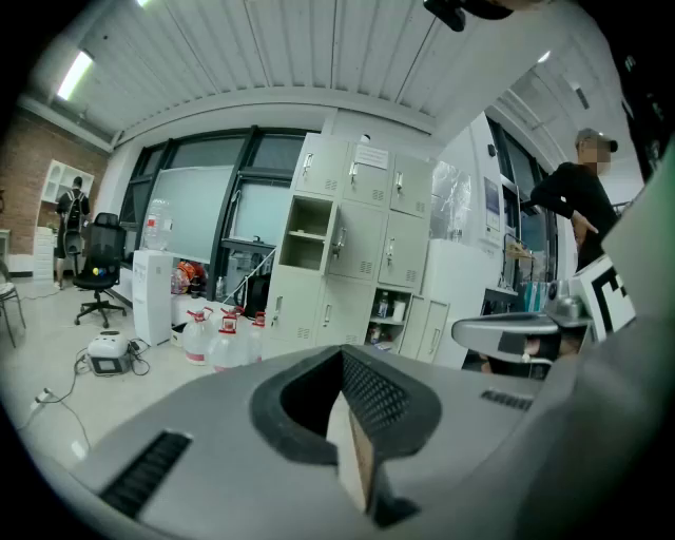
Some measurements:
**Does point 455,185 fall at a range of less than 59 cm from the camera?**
No

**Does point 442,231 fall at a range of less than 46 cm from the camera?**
No

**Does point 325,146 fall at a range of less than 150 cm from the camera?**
Yes

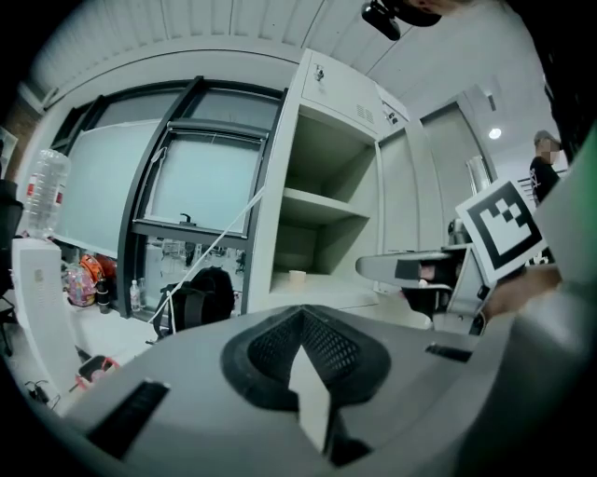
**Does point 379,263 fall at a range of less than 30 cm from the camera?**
Yes

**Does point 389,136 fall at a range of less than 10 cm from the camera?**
No

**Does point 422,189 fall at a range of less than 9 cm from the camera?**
No

